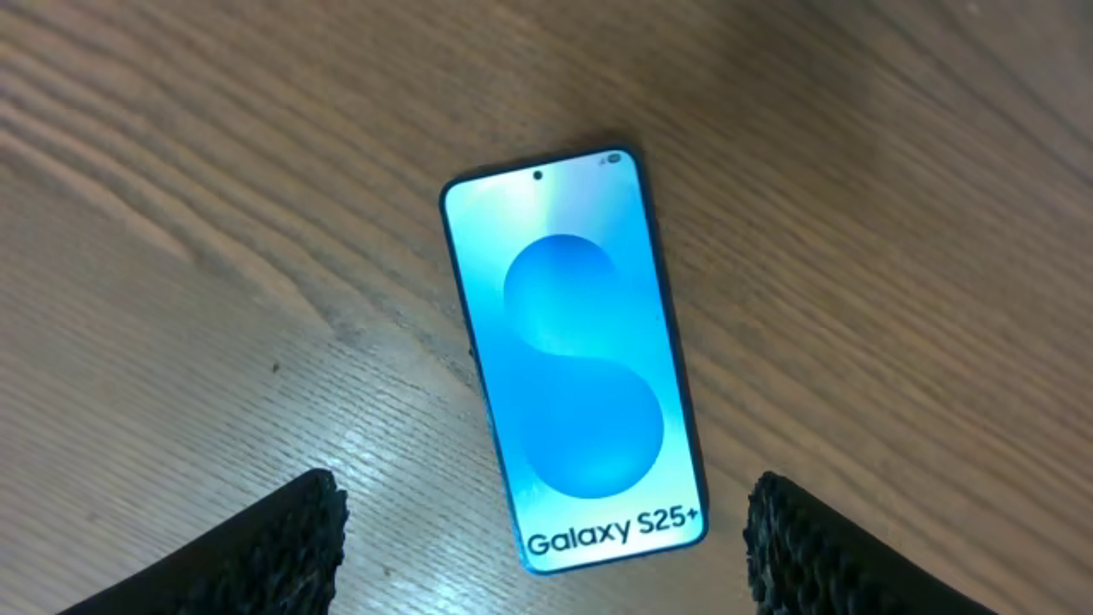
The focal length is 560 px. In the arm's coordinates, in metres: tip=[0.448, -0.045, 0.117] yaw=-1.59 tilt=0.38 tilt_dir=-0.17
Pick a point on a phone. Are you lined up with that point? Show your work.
Phone: at (549, 219)
Spot straight below the gripper: (528, 373)
Gap right in the picture ≈ 0.007 m
Gap up in the picture ≈ 0.057 m
Picture right, in the arm's axes = (cos(yaw), sin(yaw)) = (cos(-1.59), sin(-1.59)) = (-0.019, -1.000)
Picture up, in the arm's axes = (-sin(yaw), cos(yaw)) = (1.000, -0.019)
Move = gap right * picture right + gap up * picture up = 0.007 * (-0.019, -1.000) + 0.057 * (1.000, -0.019) = (0.057, -0.008) m
New position = tip + move = (0.448, -0.045) + (0.057, -0.008) = (0.505, -0.053) m
Length of the move = sqrt(0.057^2 + (-0.008)^2) = 0.058 m
Lined up (within 0.02 m)? 0.058 >= 0.02, so no
